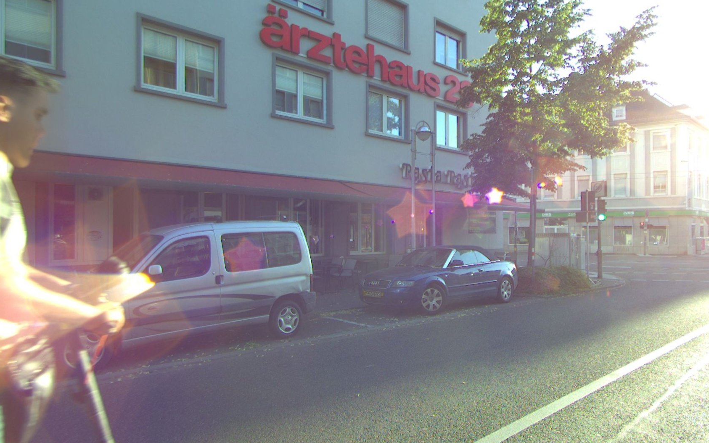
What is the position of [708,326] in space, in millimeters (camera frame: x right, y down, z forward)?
(5755, 1645, 6758)

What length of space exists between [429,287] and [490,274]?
184 cm

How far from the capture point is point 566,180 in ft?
131

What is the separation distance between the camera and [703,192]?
41.1 meters

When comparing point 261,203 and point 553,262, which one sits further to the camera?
point 553,262

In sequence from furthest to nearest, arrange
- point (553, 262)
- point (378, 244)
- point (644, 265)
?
point (644, 265)
point (378, 244)
point (553, 262)

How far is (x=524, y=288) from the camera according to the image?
11.4 metres

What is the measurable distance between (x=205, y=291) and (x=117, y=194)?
9881mm

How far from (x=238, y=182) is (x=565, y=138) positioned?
879cm

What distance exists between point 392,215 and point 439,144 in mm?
3634

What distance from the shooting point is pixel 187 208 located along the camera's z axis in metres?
14.7

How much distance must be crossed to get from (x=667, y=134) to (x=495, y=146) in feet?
108

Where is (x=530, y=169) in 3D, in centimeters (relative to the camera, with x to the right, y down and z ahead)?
(494, -140, 1171)

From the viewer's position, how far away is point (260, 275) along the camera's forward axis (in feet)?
19.9

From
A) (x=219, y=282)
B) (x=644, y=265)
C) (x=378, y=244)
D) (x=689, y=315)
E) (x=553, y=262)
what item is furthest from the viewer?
(x=644, y=265)

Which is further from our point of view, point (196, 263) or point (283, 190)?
point (283, 190)

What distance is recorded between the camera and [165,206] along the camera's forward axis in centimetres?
952

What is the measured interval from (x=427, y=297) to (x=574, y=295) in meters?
4.78

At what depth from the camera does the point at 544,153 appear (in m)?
13.1

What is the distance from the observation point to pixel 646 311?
8199 millimetres

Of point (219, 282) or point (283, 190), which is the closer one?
point (219, 282)

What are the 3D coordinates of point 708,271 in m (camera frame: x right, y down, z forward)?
(14.26, 1.94, 16.78)

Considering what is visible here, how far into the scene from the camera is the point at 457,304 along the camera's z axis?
9377 millimetres
